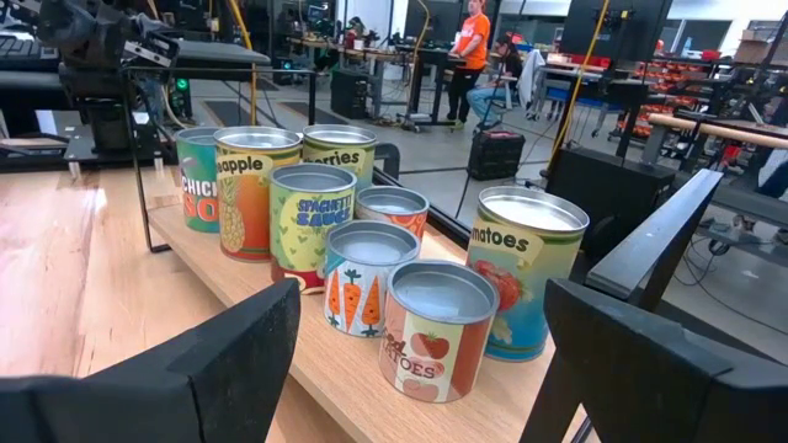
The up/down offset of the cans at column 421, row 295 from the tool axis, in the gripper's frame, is 2.6 inches down.
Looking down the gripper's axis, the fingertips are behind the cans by 4.3 inches.
